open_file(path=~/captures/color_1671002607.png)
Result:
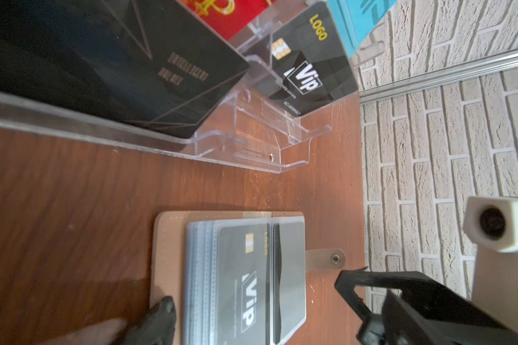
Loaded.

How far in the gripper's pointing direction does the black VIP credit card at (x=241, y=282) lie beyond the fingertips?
3 cm.
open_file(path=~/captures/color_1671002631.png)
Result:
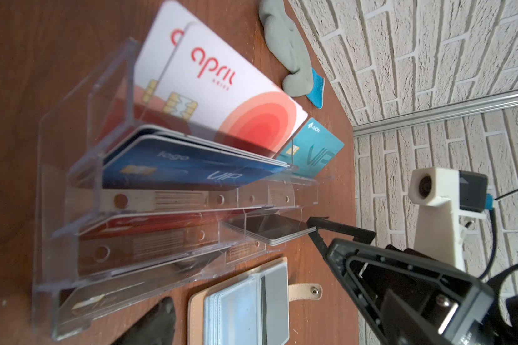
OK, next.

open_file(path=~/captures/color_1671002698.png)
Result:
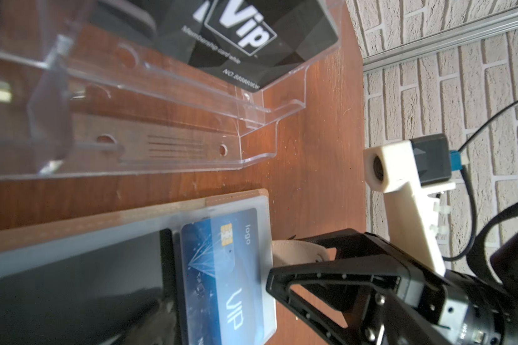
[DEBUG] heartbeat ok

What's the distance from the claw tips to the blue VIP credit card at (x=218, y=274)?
4 cm.
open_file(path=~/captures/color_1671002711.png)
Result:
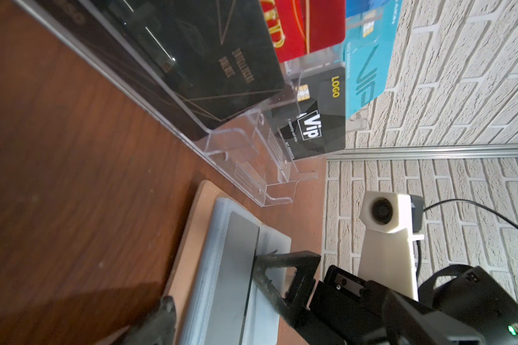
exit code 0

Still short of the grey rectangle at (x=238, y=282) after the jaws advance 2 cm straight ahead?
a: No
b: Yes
b
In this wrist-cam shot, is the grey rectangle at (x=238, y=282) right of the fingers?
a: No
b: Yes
a
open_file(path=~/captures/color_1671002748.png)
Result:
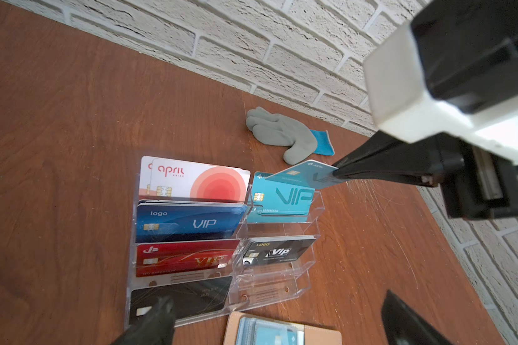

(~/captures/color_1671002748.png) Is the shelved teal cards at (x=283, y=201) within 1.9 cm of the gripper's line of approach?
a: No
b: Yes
a
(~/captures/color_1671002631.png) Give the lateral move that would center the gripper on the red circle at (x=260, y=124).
Left: 1 cm.
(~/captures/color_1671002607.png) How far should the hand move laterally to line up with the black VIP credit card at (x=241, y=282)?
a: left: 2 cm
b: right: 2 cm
a
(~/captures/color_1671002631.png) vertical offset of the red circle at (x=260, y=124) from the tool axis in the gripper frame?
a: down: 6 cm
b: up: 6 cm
b
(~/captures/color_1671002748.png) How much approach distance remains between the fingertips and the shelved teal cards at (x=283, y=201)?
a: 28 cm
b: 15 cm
b
